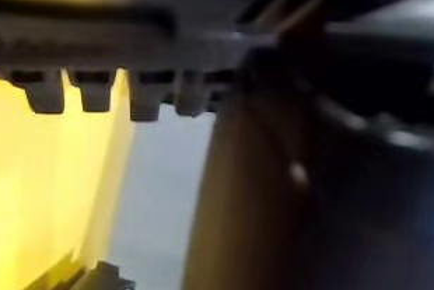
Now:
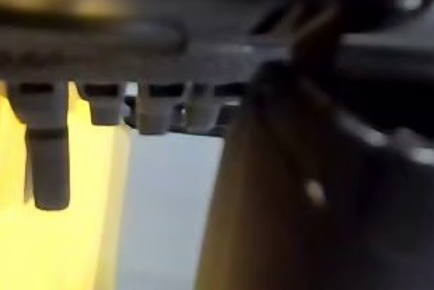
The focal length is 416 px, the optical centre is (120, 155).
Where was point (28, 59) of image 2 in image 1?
on the gripper
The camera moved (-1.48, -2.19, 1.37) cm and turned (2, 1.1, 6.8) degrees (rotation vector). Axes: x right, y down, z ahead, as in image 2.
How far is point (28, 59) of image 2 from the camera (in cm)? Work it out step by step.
Match in image 1: it moves with the camera, so can't triangulate
Estimated depth ≈ 6.4 cm
